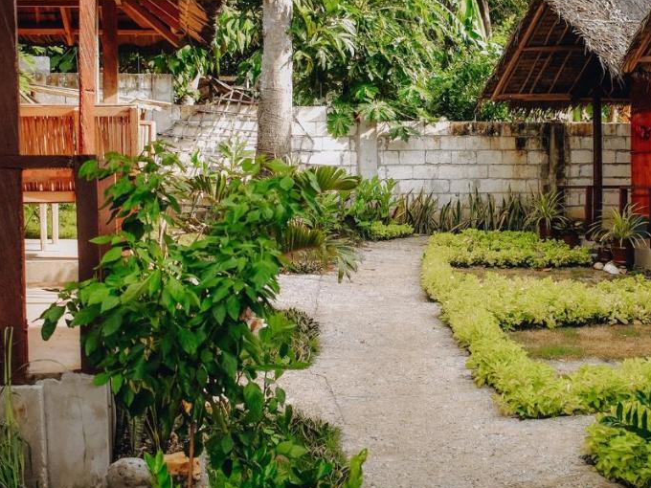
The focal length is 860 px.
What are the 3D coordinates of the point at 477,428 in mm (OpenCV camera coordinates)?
(867, 1047, 4894)

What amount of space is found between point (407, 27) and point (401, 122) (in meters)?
1.80

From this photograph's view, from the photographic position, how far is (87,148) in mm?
6416

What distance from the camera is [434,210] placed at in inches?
558

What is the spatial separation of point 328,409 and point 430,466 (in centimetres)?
116

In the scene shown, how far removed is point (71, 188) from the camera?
676 centimetres

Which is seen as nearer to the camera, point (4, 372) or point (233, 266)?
point (233, 266)

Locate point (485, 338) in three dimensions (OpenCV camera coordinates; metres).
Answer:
(1.22, 0.71, 6.47)

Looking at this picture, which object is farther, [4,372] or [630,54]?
[630,54]

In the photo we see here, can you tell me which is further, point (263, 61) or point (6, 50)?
point (263, 61)

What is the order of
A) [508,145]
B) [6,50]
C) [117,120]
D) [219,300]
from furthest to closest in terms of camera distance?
[508,145]
[117,120]
[6,50]
[219,300]

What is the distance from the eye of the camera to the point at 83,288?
3.18 m

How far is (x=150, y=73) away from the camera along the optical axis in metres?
15.1

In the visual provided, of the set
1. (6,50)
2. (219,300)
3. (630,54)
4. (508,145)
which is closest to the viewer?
(219,300)

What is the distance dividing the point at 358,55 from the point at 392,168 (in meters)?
1.95

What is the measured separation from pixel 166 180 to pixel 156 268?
84 centimetres

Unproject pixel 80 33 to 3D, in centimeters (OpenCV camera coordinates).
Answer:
(-185, -160, 652)

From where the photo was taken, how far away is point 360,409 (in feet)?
17.6

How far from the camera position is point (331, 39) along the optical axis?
13.4 meters

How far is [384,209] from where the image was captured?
521 centimetres

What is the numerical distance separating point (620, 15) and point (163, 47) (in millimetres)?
6471

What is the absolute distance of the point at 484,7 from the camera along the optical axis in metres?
20.1

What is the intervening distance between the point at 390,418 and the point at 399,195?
9.25 m
